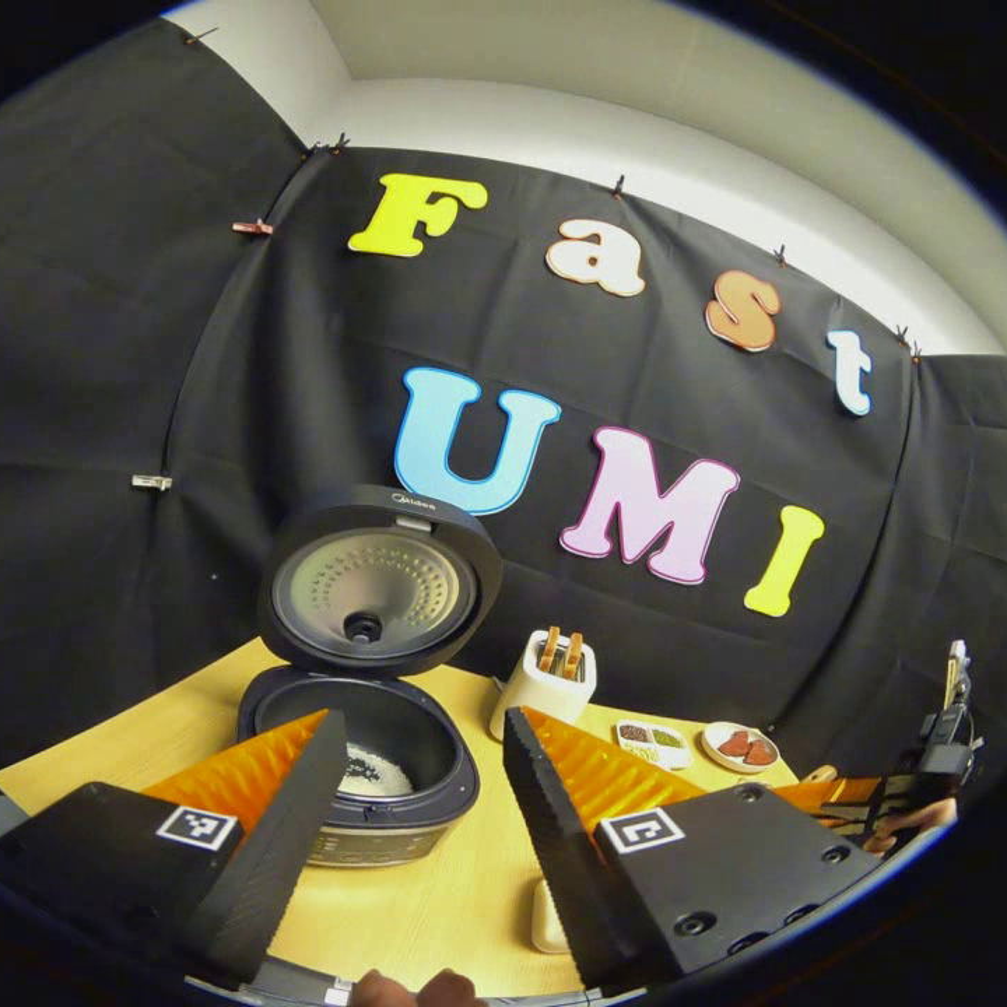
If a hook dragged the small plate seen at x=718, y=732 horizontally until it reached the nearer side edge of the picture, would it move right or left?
Right.
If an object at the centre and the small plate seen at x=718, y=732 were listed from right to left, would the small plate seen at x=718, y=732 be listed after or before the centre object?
Before.
